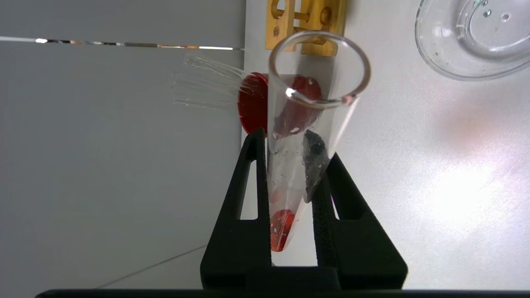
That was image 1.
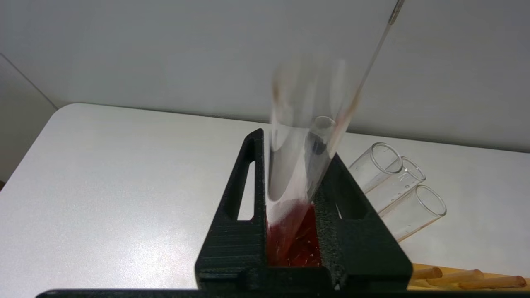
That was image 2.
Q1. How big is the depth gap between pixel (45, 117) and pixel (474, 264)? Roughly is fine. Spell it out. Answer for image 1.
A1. One hundred sixteen millimetres.

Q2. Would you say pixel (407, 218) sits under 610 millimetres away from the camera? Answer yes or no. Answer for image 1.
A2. Yes.

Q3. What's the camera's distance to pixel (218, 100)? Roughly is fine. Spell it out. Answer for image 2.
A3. Three hundred forty-three millimetres.

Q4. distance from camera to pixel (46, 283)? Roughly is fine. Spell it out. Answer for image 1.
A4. Four hundred twenty-six millimetres.

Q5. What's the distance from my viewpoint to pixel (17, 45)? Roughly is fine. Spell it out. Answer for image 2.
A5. Two hundred ninety-eight millimetres.

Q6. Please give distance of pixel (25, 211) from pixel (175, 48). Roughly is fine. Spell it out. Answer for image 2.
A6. Two hundred fifty-two millimetres.

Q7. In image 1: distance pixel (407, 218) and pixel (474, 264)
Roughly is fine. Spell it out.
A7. Sixty-seven millimetres.

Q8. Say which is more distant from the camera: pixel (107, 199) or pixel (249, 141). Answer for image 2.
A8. Pixel (107, 199).

